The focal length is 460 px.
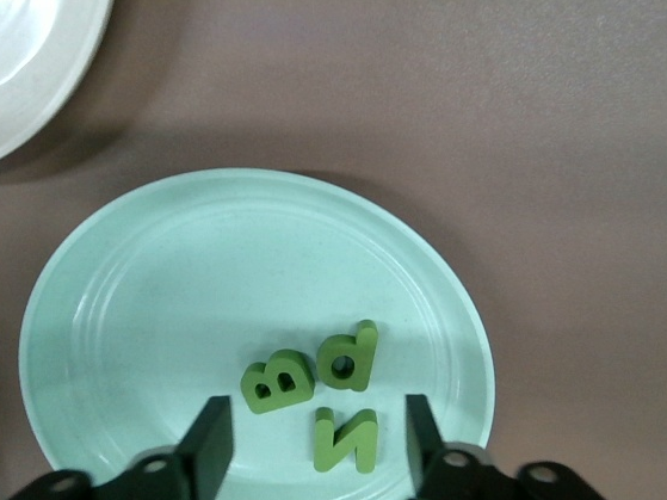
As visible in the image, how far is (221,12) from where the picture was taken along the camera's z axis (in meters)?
0.177

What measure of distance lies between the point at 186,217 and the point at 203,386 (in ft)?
0.272

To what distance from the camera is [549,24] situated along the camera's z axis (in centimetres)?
17.1

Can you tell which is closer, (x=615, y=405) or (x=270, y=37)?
(x=270, y=37)

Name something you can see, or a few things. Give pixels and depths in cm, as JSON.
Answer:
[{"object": "pale green plate", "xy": [143, 303], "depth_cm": 20.8}]

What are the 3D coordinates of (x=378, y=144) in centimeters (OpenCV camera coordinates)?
(1.9, -4.3, 18.8)

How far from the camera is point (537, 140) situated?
7.21 inches

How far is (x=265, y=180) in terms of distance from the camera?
168 mm

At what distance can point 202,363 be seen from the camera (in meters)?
0.217

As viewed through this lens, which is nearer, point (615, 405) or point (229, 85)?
point (229, 85)

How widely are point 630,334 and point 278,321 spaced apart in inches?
6.31

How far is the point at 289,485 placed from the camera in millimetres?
234

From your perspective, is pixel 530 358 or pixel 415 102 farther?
pixel 530 358

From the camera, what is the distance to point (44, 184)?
0.202 meters

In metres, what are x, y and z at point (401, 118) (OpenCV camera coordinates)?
(0.027, -0.053, 0.184)

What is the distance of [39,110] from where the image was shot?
167 millimetres

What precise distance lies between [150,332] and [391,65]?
0.156 m

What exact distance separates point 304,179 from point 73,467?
0.563 ft
